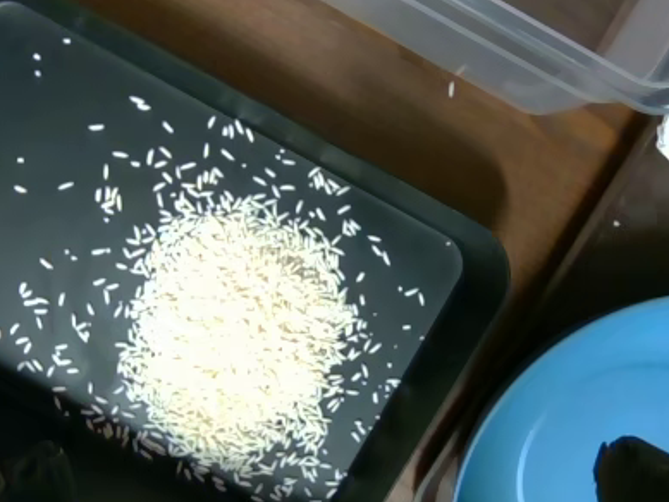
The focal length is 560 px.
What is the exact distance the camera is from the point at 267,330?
263 mm

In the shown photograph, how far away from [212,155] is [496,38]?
5.45 inches

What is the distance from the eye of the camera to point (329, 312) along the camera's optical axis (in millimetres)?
263

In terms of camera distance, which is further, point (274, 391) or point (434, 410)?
point (274, 391)

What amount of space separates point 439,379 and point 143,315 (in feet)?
0.464

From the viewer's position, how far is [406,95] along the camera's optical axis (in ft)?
0.844

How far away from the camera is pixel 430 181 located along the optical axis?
260mm

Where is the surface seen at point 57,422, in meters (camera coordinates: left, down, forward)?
(0.136, 0.084, 0.268)

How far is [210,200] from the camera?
0.259 meters

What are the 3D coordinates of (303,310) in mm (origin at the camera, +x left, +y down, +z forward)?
(15, 28, 263)

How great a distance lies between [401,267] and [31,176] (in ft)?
0.582

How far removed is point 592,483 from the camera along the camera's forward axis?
26.7 centimetres

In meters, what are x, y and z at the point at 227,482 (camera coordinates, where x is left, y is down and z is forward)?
(0.053, 0.115, 0.272)

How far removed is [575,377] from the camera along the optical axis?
25.6 centimetres

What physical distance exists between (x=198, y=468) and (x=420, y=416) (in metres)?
0.113

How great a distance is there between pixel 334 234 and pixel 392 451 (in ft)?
0.343

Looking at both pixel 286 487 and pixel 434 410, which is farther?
pixel 286 487

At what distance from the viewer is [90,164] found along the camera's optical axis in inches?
10.18

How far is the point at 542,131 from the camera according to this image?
0.258m

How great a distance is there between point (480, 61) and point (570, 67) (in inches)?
2.87
